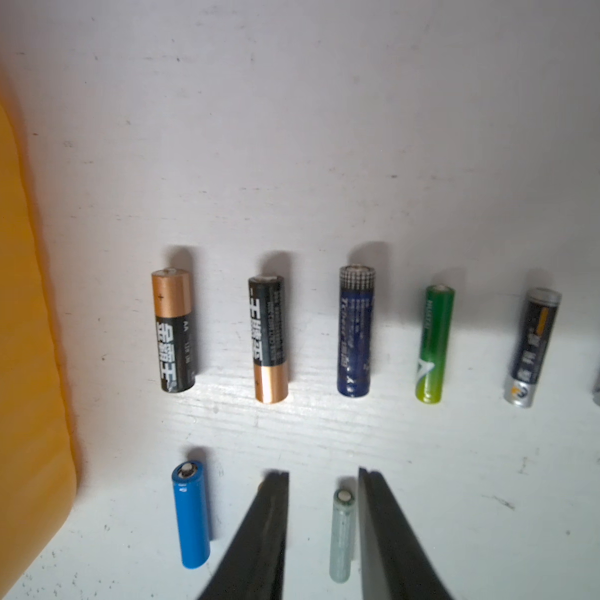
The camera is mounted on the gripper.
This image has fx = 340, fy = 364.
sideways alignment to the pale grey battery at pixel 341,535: 0.010 m to the right
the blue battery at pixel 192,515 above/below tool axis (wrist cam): 0.068 m down
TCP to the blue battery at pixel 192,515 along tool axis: 0.036 m
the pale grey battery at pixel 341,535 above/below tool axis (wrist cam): 0.074 m down
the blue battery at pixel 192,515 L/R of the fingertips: left
